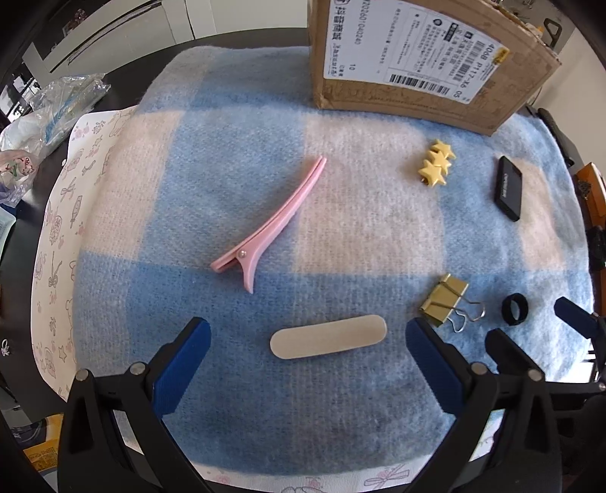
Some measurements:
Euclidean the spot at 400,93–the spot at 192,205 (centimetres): 17.4
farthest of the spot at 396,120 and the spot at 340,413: spot at 396,120
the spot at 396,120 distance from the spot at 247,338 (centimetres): 19.9
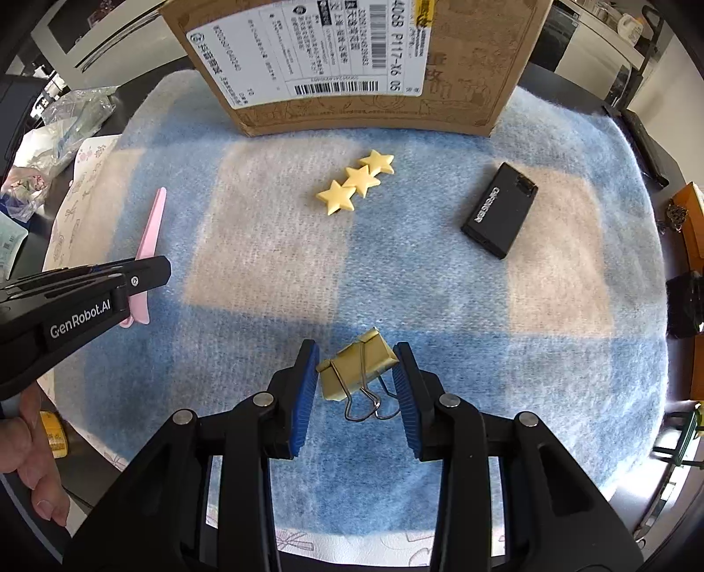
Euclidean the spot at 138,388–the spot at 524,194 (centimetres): 29.6
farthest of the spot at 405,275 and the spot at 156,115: spot at 156,115
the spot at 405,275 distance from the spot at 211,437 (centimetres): 12.1
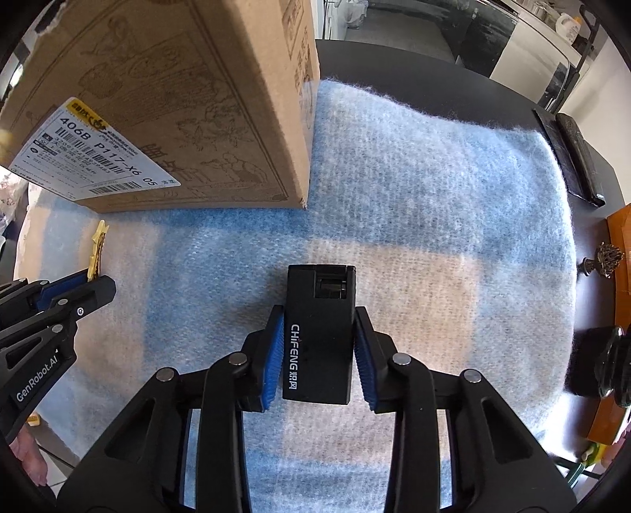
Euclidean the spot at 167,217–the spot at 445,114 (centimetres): 25.2
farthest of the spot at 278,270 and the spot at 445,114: spot at 445,114
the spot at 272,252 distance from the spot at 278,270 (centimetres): 1.0
